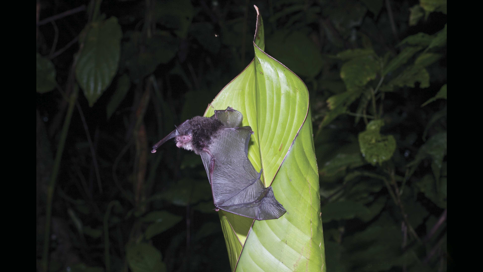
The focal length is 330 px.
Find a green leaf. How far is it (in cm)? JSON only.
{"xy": [279, 166], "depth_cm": 20.9}
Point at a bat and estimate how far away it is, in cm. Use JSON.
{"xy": [227, 164], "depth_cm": 23.6}
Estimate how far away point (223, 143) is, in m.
0.234
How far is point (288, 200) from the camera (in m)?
0.211
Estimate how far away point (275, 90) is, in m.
0.217
